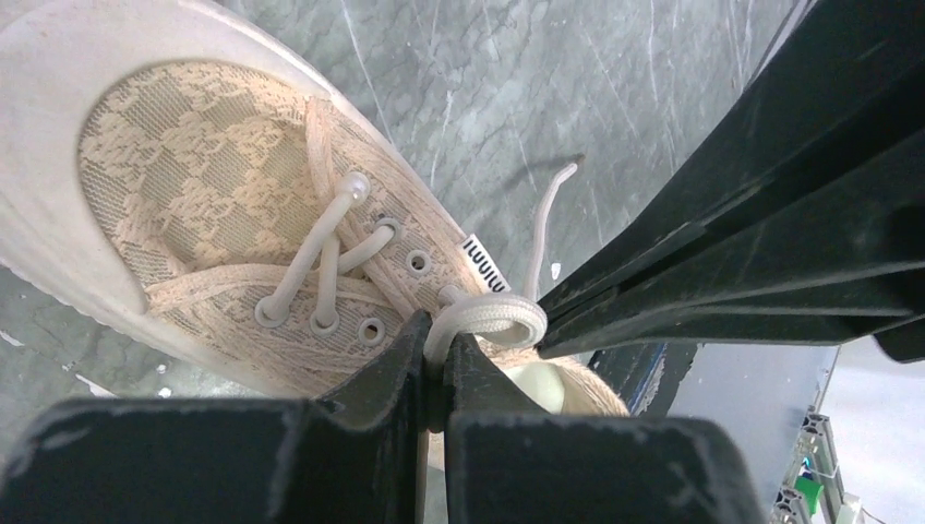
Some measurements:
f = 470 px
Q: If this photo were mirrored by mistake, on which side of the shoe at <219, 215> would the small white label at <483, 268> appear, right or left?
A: Left.
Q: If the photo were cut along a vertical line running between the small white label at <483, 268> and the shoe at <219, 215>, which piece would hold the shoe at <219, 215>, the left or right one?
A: Left.
